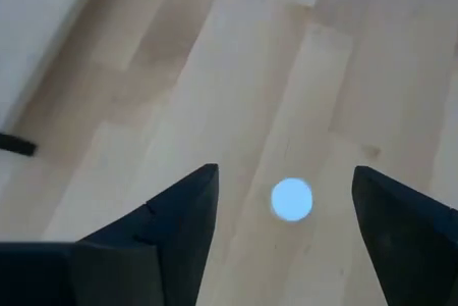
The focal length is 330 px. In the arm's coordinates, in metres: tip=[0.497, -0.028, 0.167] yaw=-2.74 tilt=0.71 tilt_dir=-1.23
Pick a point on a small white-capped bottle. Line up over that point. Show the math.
Small white-capped bottle: pixel (292, 198)
Where the gripper would land: (260, 222)
Error right in the picture ≈ 0.027 m
Error up in the picture ≈ 0.019 m
Picture right, in the arm's axes = (cos(yaw), sin(yaw)) = (cos(-2.74), sin(-2.74)) = (-0.920, -0.391)
Picture up, in the arm's axes = (-sin(yaw), cos(yaw)) = (0.391, -0.920)
Move = error right × picture right + error up × picture up = 0.027 × (-0.920, -0.391) + 0.019 × (0.391, -0.920) = (-0.017, -0.028) m
New position = tip + move = (0.497, -0.028) + (-0.017, -0.028) = (0.480, -0.056) m
Distance to move = √((-0.017)² + (-0.028)²) = 0.033 m
Lined up before the move (within 0.02 m)? 0.033 ≥ 0.02, so no
